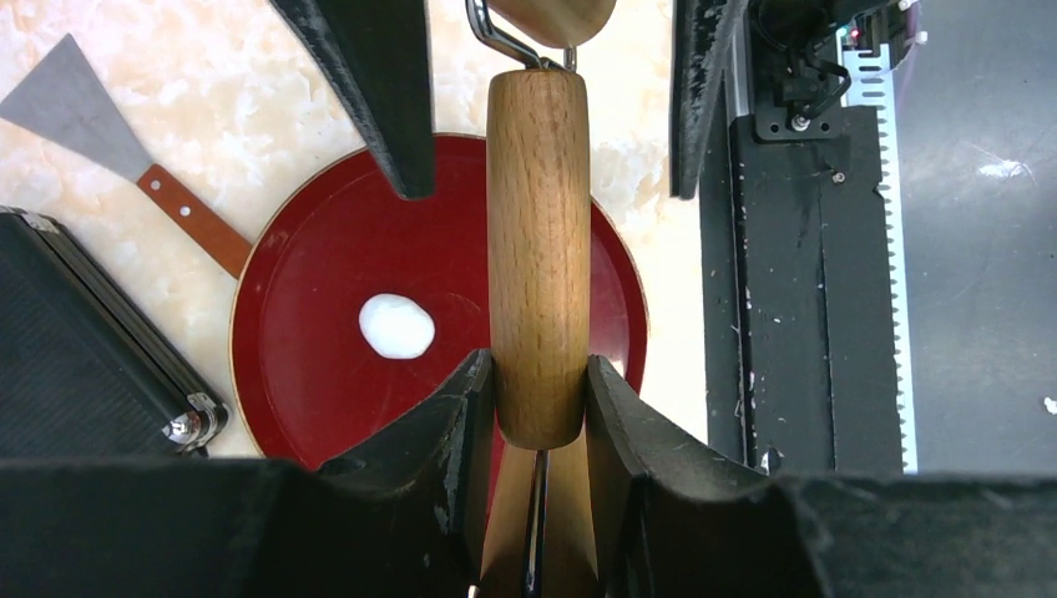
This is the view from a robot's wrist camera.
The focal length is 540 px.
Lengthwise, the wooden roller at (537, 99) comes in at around 89 mm.
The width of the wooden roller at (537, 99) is 24 mm.
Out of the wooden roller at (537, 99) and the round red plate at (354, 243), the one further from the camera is the round red plate.
